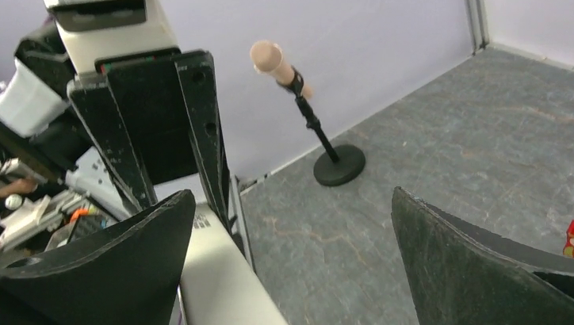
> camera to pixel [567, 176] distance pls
0.487 m
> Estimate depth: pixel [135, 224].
0.101 m
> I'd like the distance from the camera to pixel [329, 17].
0.752 m
